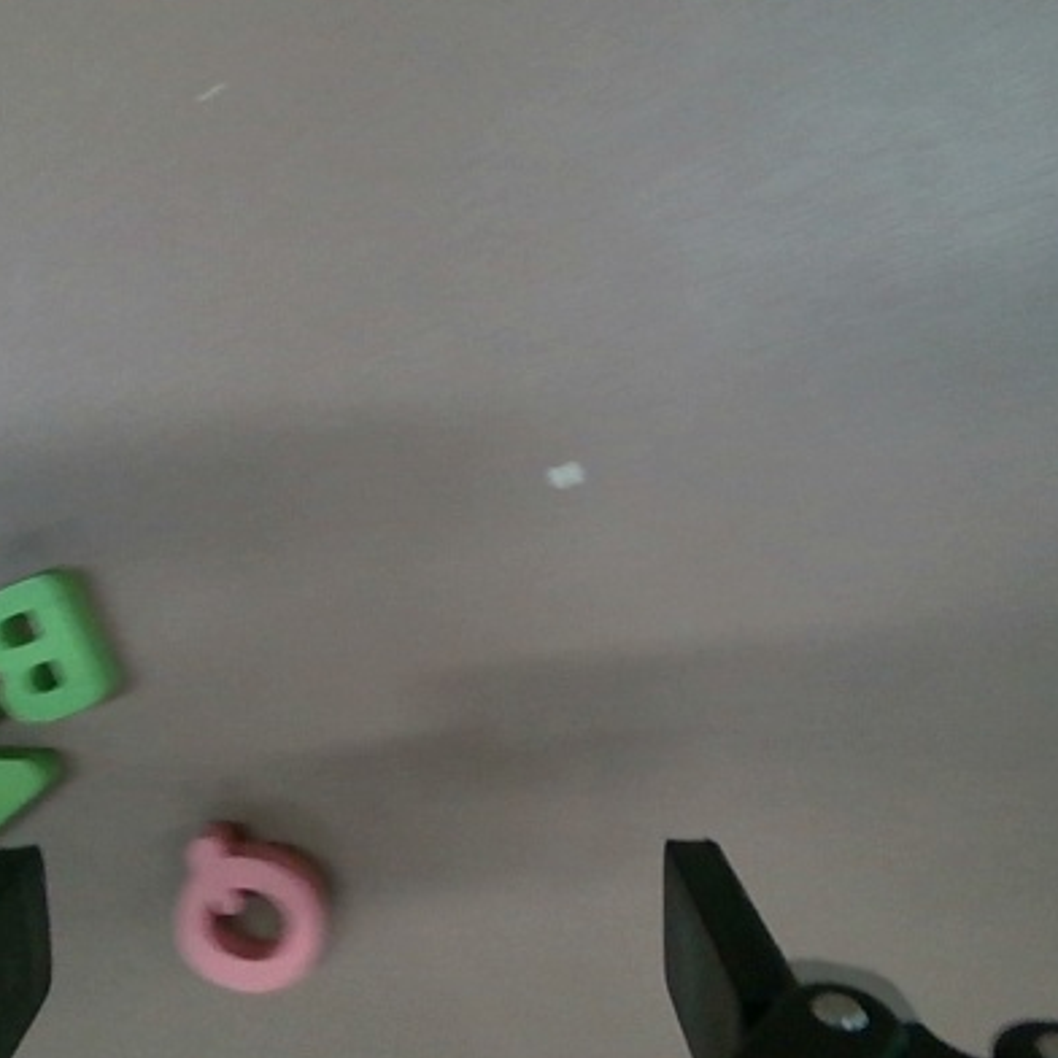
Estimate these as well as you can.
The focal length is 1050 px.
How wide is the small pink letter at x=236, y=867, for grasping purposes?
About 33 mm.

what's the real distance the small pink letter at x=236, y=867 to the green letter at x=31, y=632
About 69 mm.

